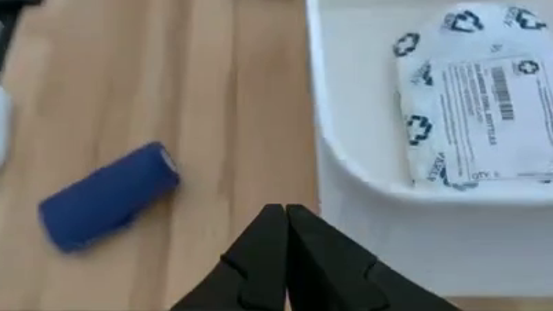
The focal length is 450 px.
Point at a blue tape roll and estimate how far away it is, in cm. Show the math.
Position in the image: (94, 207)
Edge pixels: (47, 231), (174, 165)
Span in pixels = sqrt((174 - 47)**2 + (231 - 165)**2) = 143 px
Physical span ~ 10.7 cm
Depth = focal length * physical span / span in pixels = 450 * 10.7 / 143 = 33.7 cm
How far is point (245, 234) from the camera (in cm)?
8.5
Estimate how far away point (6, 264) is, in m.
0.348
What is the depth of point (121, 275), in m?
0.335
